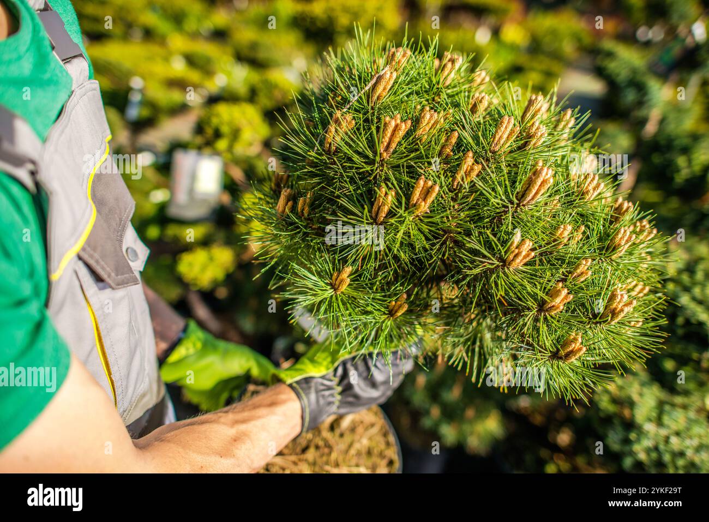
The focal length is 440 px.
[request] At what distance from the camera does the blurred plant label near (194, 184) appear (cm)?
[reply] 125.6 centimetres.
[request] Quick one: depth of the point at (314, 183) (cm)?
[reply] 55.1 centimetres.
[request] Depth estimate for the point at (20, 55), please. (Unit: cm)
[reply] 39.9 centimetres.
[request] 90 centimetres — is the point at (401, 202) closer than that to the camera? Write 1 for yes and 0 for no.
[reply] 1
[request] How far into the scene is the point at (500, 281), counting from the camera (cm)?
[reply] 49.1 centimetres.
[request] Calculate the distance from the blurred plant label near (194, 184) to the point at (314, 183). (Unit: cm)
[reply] 82.1 centimetres.
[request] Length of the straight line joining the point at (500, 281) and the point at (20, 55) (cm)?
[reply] 51.7 centimetres.
